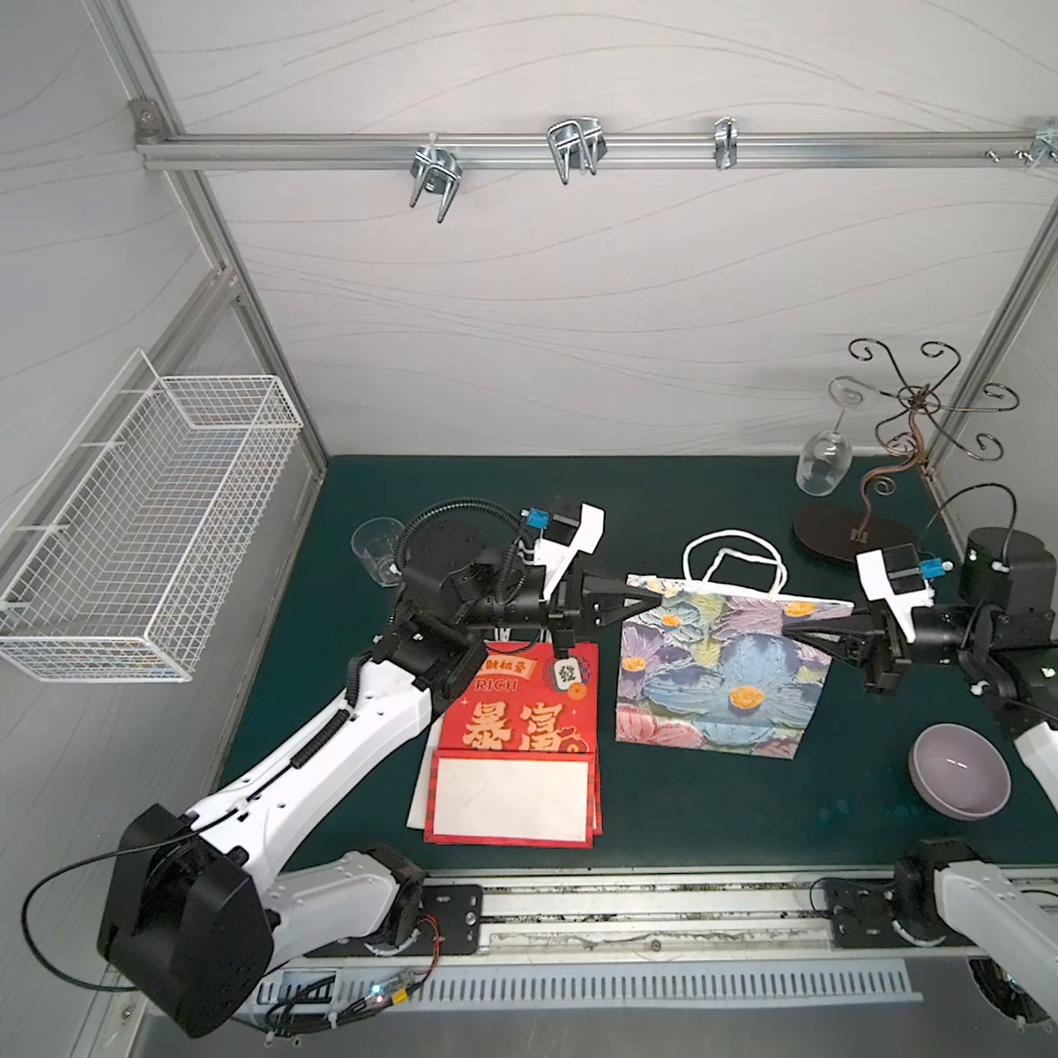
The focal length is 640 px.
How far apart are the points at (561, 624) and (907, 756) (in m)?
0.557
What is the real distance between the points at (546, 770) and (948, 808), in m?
0.492
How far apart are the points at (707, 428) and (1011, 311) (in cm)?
50.9
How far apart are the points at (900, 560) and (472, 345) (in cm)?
78.5
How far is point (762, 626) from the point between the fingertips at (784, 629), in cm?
2.2
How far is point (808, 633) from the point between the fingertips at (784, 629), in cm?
2.3
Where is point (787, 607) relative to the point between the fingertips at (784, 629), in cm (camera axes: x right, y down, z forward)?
-0.5, -2.6, -3.0
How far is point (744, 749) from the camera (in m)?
0.747
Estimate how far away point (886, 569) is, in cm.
52.8
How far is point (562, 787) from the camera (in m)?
0.810
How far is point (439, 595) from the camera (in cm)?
52.6
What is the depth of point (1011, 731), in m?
0.513
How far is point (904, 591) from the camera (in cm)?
53.1
